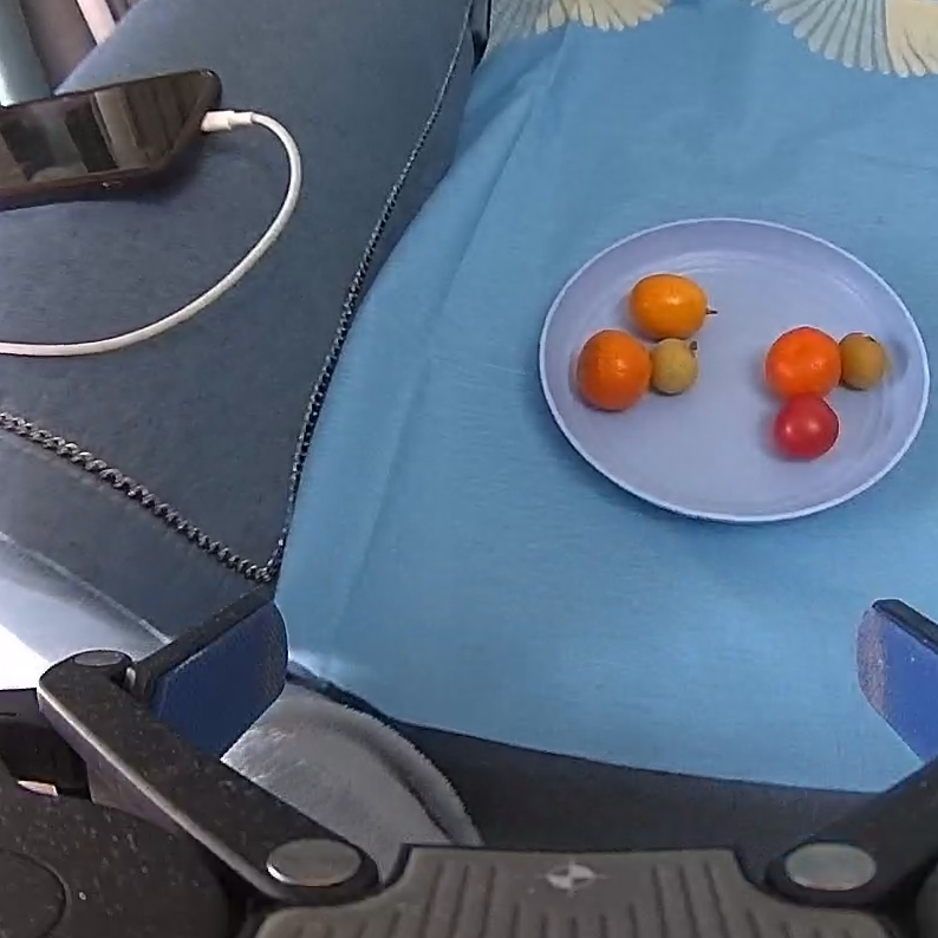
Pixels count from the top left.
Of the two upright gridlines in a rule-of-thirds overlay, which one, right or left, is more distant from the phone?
right

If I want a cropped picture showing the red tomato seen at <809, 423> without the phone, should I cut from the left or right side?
left

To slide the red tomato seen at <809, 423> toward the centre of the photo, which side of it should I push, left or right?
right

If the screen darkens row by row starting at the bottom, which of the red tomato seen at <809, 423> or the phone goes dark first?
the red tomato

